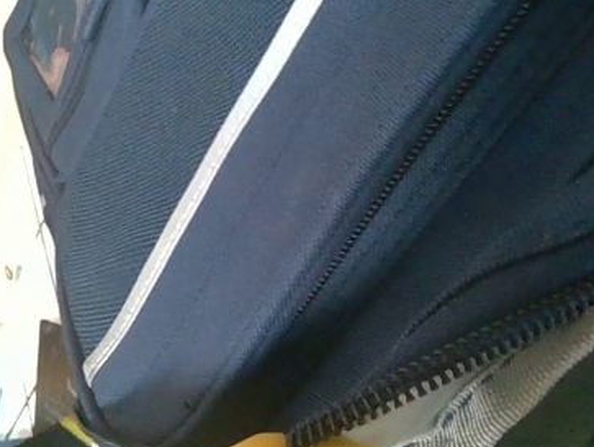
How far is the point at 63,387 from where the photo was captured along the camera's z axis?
0.417 meters

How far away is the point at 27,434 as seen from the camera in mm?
511

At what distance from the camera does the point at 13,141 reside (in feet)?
1.920

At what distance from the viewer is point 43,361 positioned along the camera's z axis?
451 mm

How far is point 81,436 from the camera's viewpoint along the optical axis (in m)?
0.279

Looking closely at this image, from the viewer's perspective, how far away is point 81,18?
314mm

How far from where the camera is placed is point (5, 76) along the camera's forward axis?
1.790 ft

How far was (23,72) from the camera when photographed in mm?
366
